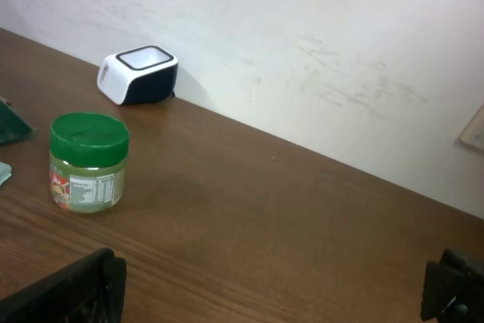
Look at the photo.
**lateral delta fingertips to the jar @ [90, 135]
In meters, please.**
Looks like 0.157 m to the left.

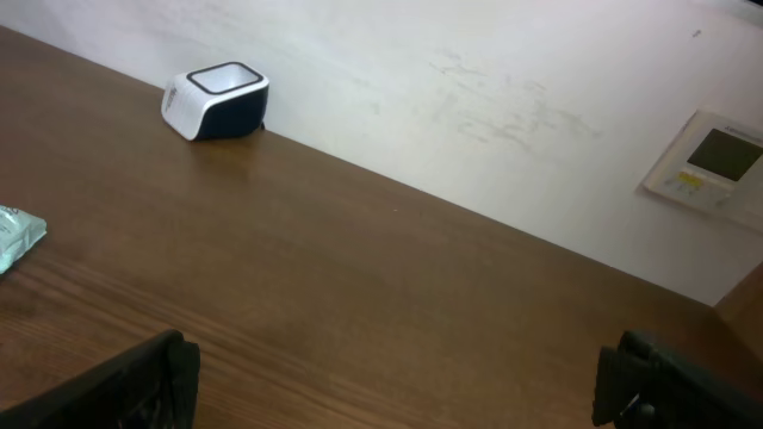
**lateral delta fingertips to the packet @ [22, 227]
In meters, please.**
Looks like 0.249 m to the left.

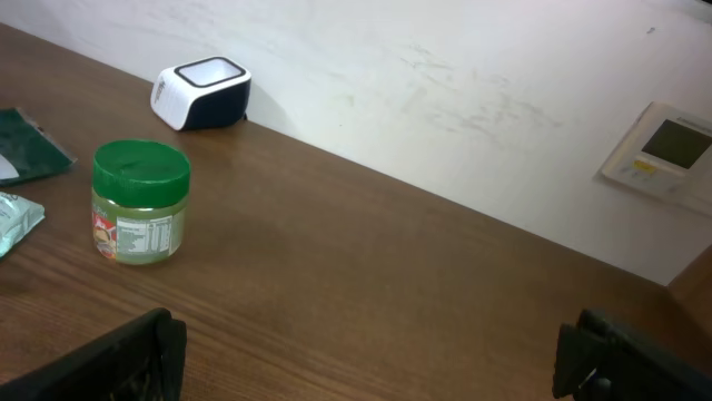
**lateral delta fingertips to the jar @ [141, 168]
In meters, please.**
Looks like 0.158 m to the left.

